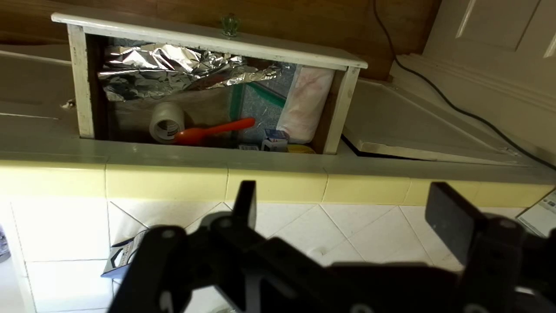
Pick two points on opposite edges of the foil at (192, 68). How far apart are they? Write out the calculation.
True size ~ 28.5 cm
Opposite edges: (97, 74), (277, 63)
Size in the image = sqrt((277 - 97)**2 + (74 - 63)**2) = 180 px
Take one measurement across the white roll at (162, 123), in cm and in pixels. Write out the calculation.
True size ~ 5.5 cm
Opposite edges: (150, 123), (183, 123)
Size in the image = 183 - 150 = 33 px
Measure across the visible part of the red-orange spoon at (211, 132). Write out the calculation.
True size ~ 14.9 cm
Opposite edges: (176, 139), (252, 125)
Size in the image = sqrt((252 - 176)**2 + (139 - 125)**2) = 77 px
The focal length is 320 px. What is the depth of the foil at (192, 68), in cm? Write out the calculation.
Depth = focal length * true size / size in the image = 320 * 28.5 / 180 = 50.7 cm
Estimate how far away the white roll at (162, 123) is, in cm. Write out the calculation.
Depth = focal length * true size / size in the image = 320 * 5.5 / 33 = 53.3 cm
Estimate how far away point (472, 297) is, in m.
0.07
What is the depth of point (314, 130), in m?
0.64
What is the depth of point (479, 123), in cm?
99.8
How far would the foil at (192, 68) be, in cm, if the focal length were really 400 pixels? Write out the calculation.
Depth = focal length * true size / size in the image = 400 * 28.5 / 180 = 63.3 cm
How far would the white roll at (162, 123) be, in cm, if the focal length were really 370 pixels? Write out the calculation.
Depth = focal length * true size / size in the image = 370 * 5.5 / 33 = 61.7 cm
